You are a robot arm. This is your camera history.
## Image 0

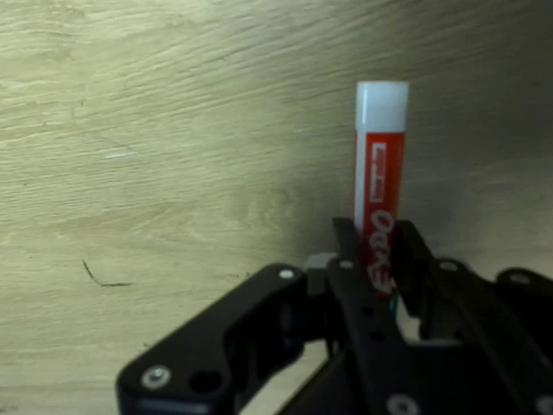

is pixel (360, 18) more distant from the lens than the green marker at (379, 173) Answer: Yes.
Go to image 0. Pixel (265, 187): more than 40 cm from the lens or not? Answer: No.
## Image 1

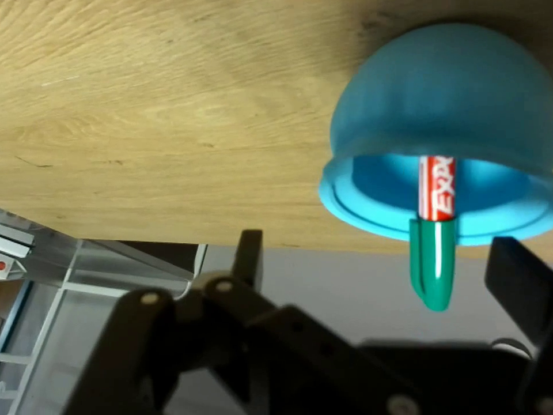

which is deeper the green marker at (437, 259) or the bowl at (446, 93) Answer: The green marker.
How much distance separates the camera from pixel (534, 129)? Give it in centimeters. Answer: Approx. 14.3 cm.
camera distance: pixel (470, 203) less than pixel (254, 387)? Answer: No.
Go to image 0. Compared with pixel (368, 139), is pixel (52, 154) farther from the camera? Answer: Yes.
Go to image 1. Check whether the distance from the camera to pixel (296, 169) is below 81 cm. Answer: Yes.
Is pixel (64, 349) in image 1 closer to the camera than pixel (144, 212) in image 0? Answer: No.
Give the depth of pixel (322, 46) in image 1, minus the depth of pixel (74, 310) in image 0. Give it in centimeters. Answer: -14.4 cm.
